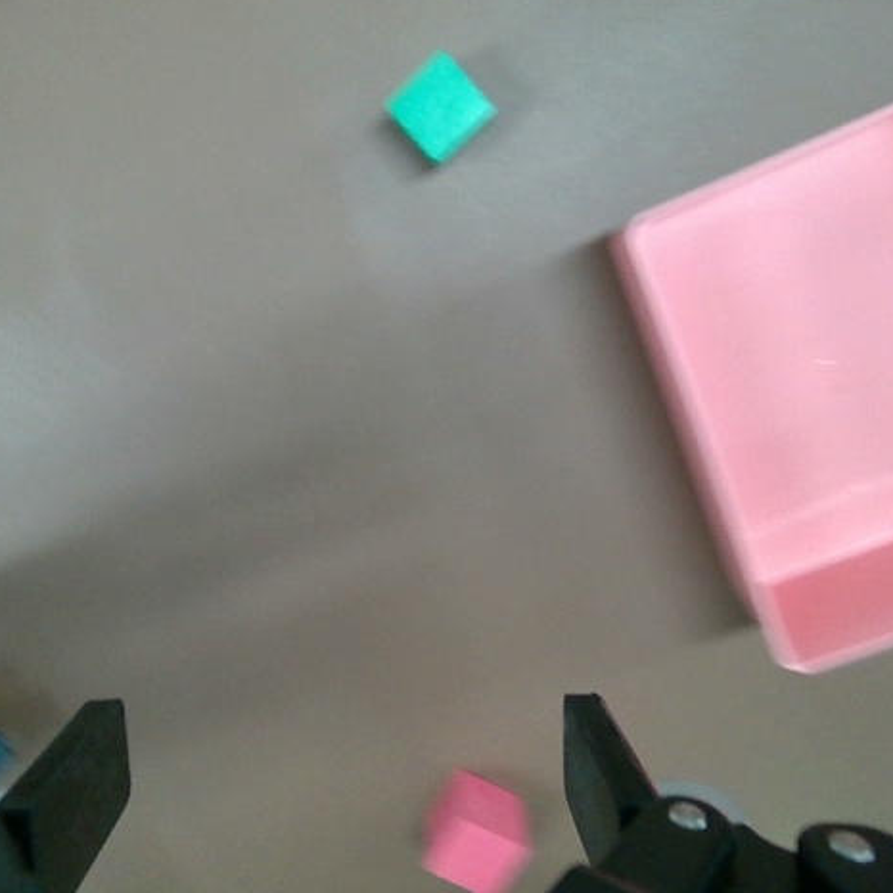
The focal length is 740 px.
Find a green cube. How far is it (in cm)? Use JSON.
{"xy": [443, 104], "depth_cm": 47.4}
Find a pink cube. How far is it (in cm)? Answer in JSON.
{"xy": [472, 828], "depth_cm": 58.2}
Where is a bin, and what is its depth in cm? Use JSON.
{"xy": [851, 414], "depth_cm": 54.8}
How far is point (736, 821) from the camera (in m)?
0.642
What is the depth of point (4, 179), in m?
0.543
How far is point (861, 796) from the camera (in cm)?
62.9
